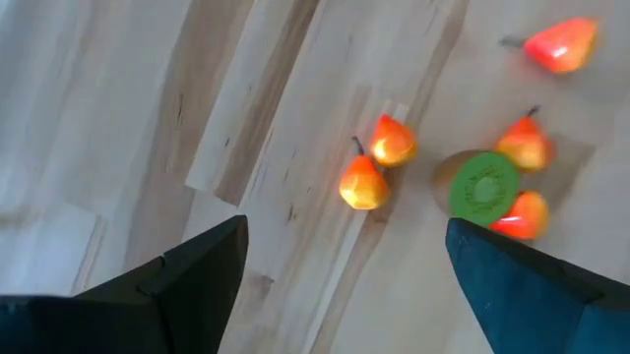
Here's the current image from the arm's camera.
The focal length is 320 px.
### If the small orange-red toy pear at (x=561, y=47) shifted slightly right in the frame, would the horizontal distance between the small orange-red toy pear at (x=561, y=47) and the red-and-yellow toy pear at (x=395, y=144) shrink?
no

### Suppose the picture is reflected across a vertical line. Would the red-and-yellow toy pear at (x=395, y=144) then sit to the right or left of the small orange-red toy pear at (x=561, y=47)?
right

